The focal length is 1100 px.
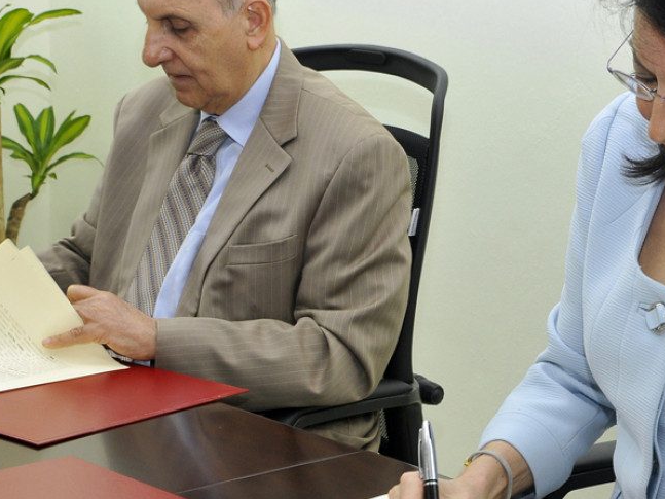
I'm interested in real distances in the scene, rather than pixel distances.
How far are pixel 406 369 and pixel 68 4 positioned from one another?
258 cm

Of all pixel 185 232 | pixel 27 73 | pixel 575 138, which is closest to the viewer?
pixel 185 232

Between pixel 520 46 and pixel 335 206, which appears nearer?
pixel 335 206

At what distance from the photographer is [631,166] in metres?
1.24

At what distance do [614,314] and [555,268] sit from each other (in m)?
1.47

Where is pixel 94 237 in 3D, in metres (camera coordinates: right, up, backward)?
(-0.47, 0.02, -2.19)

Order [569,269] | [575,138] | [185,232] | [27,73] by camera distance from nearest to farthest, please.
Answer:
[569,269] → [185,232] → [575,138] → [27,73]

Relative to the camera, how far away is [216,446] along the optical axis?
4.13 ft

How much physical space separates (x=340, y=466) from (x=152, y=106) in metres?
1.17

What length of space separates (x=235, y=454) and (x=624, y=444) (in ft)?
1.42

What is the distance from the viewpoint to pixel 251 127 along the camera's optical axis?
6.40 ft

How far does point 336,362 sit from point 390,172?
0.33 m

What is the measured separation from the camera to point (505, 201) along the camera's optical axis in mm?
2717

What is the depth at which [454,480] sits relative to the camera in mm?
1104

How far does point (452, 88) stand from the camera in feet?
9.19

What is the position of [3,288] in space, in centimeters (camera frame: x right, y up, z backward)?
(-47, -6, -161)

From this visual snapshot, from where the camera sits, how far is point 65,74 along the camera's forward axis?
4.00 meters

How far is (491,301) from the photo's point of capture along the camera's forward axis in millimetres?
2787

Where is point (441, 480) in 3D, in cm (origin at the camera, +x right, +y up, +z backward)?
(11, -23, -110)

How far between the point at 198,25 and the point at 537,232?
1094mm

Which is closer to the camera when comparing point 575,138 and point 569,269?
point 569,269

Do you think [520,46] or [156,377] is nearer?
[156,377]

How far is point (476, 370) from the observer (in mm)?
2853
